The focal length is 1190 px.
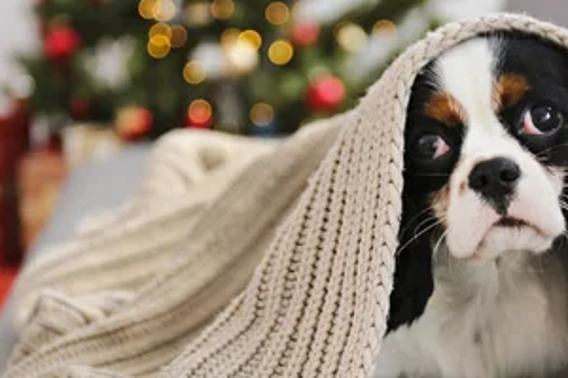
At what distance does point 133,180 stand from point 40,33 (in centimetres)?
136

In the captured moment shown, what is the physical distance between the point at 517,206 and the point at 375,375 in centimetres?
26

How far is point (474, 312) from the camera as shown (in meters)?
1.27

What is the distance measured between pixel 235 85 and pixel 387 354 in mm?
2211

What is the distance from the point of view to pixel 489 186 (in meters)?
1.09

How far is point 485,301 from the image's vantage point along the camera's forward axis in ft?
4.19

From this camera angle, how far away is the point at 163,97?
3.28m

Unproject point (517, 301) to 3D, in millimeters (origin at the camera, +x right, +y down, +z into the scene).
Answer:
(252, 122, 1276)

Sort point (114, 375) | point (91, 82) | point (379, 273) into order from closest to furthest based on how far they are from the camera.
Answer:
1. point (379, 273)
2. point (114, 375)
3. point (91, 82)

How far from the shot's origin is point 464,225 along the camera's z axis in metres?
1.11

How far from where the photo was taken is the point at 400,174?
1.07 meters

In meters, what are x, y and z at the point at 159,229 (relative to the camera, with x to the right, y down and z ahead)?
(-0.16, 0.05, 1.59)

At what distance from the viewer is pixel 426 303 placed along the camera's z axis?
1.21 m

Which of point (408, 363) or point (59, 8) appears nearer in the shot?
point (408, 363)

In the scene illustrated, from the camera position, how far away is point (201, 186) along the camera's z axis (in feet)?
5.38

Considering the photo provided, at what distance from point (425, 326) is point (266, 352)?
0.66 ft

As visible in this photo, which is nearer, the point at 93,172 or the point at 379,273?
the point at 379,273

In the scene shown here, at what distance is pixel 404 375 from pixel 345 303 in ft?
0.72

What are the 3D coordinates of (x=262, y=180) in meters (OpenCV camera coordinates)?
(-0.03, -0.01, 1.42)

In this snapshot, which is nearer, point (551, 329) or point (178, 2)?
point (551, 329)

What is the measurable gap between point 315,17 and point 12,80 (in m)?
1.15

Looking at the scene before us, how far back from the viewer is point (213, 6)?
3.35 meters

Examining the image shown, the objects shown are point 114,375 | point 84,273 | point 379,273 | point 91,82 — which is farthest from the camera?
point 91,82
